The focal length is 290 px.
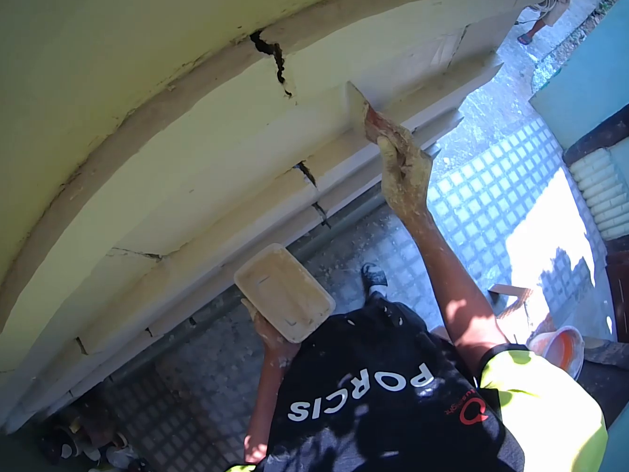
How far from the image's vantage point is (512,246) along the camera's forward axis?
1452 mm

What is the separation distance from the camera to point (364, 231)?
1.55 m

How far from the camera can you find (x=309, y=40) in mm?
181

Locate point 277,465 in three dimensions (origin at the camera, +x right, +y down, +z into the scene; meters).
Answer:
(-0.042, 0.239, 0.229)

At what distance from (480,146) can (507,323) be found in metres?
1.13

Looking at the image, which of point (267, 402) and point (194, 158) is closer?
point (194, 158)

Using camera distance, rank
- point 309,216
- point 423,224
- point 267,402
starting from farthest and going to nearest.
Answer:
1. point 309,216
2. point 267,402
3. point 423,224

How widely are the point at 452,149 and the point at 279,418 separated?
1.70m

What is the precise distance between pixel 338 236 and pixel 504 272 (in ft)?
3.38

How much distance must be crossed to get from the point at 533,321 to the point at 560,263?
0.81 m

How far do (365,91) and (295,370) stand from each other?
0.46m

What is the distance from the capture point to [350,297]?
57.76 inches

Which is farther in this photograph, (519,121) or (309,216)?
(519,121)

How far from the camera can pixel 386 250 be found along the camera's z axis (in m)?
1.52

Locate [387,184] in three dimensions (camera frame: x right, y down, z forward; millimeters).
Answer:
(95, -66, 364)

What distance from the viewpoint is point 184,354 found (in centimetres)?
143.1

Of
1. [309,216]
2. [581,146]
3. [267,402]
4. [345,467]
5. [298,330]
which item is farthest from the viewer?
[581,146]

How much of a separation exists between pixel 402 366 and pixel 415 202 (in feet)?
0.73

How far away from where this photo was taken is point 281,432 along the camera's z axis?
29.1 centimetres

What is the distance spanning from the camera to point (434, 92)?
0.47 meters

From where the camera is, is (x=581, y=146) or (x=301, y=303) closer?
(x=301, y=303)

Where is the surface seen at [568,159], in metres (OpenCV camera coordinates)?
(1.822, -0.535, 1.427)

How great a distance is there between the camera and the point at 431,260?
0.39 m
